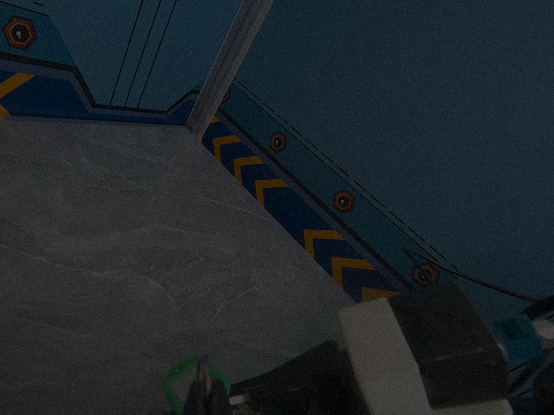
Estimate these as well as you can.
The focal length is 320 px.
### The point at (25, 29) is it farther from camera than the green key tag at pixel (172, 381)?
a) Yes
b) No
a) Yes

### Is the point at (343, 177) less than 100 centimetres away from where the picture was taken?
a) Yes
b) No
a) Yes

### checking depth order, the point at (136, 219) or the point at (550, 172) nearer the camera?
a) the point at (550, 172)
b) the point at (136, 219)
b) the point at (136, 219)

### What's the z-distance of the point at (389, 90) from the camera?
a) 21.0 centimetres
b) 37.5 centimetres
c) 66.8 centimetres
c) 66.8 centimetres

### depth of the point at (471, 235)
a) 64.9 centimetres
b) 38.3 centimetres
a) 64.9 centimetres

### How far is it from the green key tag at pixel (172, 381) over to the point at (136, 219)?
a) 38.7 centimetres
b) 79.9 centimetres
a) 38.7 centimetres

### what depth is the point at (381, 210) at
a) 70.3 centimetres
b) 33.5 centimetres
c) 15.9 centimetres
a) 70.3 centimetres

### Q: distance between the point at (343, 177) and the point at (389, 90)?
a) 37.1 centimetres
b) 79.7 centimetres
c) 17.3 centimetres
c) 17.3 centimetres

